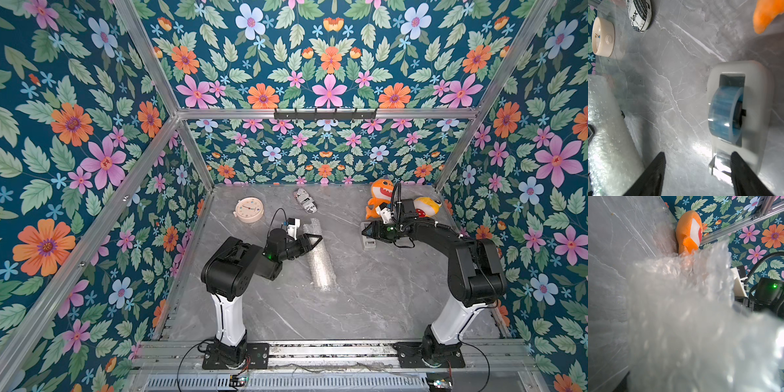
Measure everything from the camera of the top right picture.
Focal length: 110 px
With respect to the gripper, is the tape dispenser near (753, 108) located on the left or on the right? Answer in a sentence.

To center on the tape dispenser near (753, 108), the arm must translate right.

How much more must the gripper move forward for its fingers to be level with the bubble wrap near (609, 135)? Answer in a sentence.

In the pointing direction, the distance still to close between the jaws and the bubble wrap near (609, 135) is 8 centimetres.

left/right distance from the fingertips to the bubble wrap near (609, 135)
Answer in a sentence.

The arm's lateral step to align the jaws with the bubble wrap near (609, 135) is 15 centimetres to the left.

